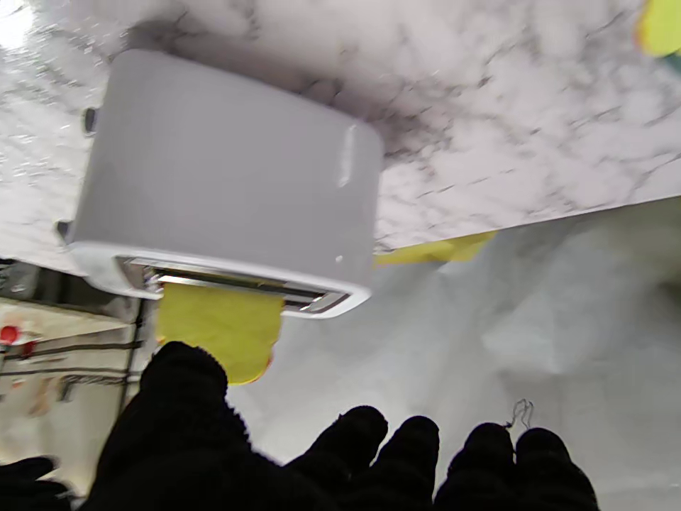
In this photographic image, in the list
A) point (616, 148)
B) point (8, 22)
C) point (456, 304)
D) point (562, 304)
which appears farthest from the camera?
point (456, 304)

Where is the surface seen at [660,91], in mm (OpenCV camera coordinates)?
(262, -134, 299)

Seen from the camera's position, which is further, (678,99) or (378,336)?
(378,336)

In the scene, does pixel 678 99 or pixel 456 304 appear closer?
pixel 678 99

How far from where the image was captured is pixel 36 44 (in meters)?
0.321

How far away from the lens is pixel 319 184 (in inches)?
12.19

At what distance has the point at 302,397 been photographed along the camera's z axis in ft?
3.012

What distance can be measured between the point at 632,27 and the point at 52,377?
2358mm

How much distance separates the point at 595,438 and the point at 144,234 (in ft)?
2.391

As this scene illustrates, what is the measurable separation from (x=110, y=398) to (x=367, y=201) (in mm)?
1649

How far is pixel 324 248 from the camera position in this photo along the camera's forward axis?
0.298 meters

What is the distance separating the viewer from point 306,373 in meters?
0.936

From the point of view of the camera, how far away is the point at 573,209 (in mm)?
484

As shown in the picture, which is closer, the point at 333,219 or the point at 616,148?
the point at 333,219

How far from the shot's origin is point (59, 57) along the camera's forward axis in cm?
33.2

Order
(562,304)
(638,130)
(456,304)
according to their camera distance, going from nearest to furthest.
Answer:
1. (638,130)
2. (562,304)
3. (456,304)

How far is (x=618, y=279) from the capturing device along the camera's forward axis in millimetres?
693

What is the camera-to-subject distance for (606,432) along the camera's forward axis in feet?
1.960

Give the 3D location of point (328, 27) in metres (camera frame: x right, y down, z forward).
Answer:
(-0.008, -0.161, 0.282)

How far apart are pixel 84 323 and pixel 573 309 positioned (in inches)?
70.73

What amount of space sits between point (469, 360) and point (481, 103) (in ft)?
2.091

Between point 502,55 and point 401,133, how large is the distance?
116 mm

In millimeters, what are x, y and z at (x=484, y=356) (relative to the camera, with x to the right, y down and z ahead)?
(317, 222, 818)
